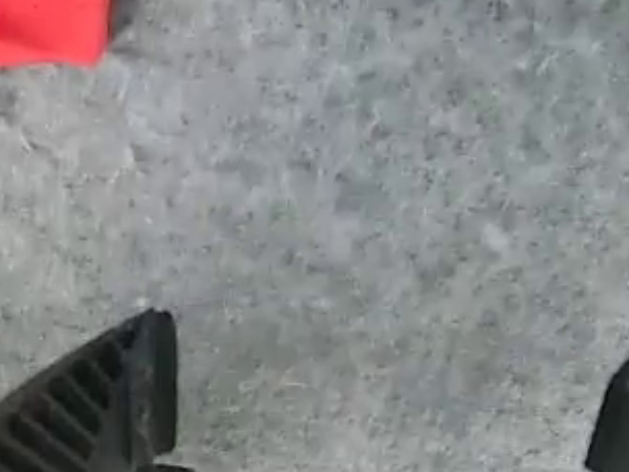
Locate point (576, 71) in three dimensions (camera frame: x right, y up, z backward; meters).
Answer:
(0.058, 0.037, -0.211)

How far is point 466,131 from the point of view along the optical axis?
8.45 inches

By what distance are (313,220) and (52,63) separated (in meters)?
0.070

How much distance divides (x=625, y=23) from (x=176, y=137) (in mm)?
102

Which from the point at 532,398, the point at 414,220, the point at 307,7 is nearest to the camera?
the point at 307,7

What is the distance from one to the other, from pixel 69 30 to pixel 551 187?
4.56 inches

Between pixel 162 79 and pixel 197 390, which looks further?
pixel 197 390

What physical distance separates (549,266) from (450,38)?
0.209 feet

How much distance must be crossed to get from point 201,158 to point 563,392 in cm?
11.4

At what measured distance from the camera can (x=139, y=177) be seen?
21.3 centimetres

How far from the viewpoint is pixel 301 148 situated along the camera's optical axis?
212 millimetres

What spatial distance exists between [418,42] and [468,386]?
93 mm

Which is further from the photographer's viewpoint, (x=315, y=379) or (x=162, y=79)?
(x=315, y=379)

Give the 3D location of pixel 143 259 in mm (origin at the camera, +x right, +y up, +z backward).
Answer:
(-41, -6, -222)

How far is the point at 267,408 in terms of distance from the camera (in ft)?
0.799

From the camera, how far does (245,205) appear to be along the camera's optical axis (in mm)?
217

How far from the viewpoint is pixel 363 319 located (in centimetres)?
23.4

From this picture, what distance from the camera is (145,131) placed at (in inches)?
8.20

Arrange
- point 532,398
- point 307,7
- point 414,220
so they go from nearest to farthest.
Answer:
point 307,7
point 414,220
point 532,398

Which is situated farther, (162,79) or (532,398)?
(532,398)

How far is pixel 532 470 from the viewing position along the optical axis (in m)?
0.260

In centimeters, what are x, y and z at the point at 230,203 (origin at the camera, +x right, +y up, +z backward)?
(-2.0, 0.7, -21.7)

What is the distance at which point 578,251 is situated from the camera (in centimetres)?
23.1
